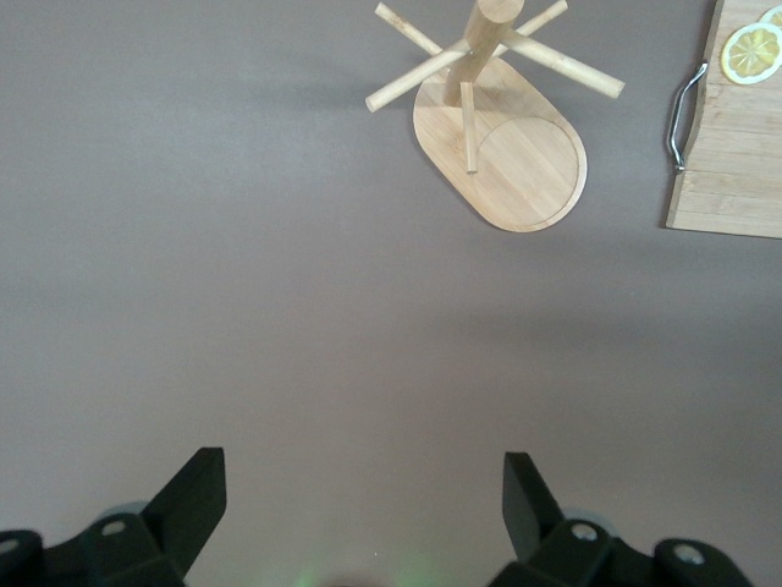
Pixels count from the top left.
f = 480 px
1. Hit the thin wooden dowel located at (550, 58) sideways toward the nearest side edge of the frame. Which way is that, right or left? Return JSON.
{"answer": "right"}
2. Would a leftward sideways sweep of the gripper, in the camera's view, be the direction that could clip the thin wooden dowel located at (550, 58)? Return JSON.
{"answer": "no"}
